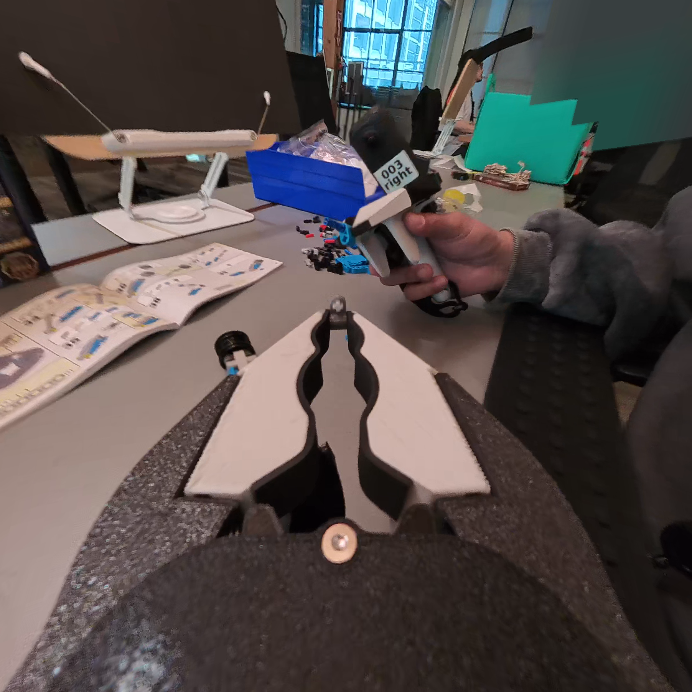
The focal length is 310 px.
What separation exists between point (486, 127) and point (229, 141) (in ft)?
3.920

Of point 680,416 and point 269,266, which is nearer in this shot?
point 680,416

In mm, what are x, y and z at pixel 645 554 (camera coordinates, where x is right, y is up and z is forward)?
(161, -113, 169)

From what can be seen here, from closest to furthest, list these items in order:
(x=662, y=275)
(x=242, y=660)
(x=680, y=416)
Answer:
(x=242, y=660) < (x=680, y=416) < (x=662, y=275)

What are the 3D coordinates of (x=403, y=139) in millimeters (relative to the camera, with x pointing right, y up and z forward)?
(57, 204, 304)

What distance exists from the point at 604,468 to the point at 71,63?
2.054 feet

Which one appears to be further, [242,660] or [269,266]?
[269,266]

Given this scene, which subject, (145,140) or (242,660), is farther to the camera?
(145,140)

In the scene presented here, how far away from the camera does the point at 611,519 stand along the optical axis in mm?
182

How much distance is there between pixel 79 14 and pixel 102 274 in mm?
278

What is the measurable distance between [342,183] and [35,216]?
1781mm

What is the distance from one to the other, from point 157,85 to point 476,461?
21.79 inches

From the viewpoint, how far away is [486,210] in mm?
817

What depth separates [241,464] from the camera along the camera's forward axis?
2.69 inches

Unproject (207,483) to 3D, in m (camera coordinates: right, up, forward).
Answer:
(-0.029, -0.029, 0.064)

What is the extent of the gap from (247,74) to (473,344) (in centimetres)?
53.2

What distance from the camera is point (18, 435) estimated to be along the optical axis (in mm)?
207

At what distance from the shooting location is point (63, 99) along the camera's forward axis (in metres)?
0.332

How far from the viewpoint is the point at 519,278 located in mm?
337

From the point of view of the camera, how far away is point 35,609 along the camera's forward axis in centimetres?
14.3

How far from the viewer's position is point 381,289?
41.6 centimetres

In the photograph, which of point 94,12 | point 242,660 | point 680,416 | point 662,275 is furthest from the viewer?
point 94,12

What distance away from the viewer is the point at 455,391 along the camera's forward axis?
0.292 ft
